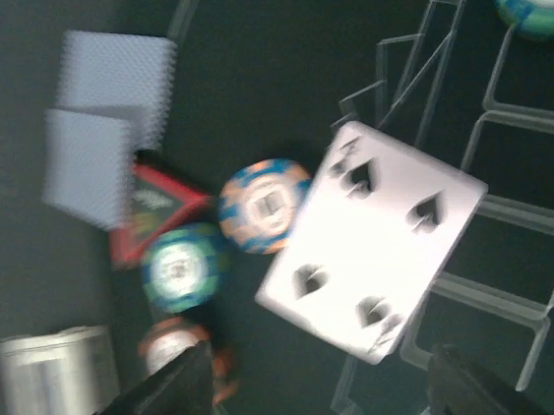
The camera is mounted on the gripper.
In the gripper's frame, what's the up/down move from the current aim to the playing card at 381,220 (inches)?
0.3 up
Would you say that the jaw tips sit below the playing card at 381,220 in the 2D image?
yes
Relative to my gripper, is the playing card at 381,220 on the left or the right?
right
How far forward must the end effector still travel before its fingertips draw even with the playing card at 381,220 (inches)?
2.8
